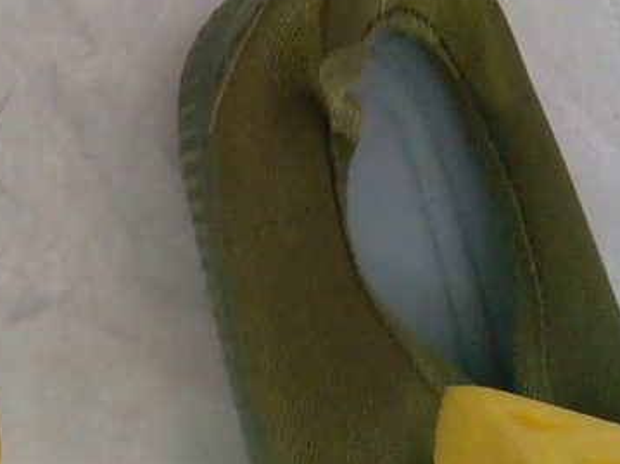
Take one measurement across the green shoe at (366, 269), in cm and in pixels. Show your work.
Real size ~ 7.8 cm
Edge pixels: (217, 307), (582, 215)
Size in the image = sqrt((582 - 217)**2 + (307 - 215)**2) = 376 px
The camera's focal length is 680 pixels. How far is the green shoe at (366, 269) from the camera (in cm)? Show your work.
Distance from the camera = focal length * real size / size in the image = 680 * 7.8 / 376 = 14.1 cm
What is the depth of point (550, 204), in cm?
13.8
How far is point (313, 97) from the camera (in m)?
0.123
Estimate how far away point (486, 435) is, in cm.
7.9
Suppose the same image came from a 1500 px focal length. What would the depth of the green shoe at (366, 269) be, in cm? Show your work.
Distance from the camera = focal length * real size / size in the image = 1500 * 7.8 / 376 = 31.1 cm
